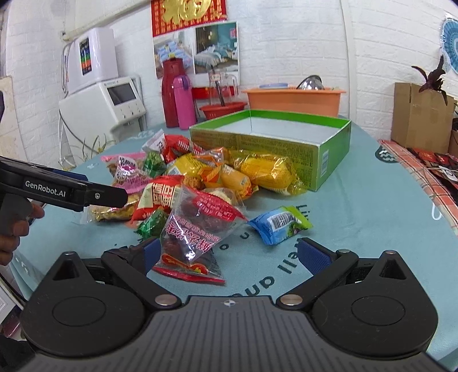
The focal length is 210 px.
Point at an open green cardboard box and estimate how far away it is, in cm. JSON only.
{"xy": [321, 160], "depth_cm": 26.2}
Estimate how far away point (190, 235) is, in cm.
17.4
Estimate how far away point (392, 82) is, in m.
0.603
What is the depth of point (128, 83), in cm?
85.8
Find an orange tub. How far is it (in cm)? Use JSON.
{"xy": [295, 98], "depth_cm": 54.2}
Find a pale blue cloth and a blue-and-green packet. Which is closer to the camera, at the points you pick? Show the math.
Pale blue cloth: at (358, 200), depth ≈ 24.5 cm
Blue-and-green packet: at (279, 225), depth ≈ 19.9 cm
Comparison: 19.9 < 24.5
Closer: blue-and-green packet
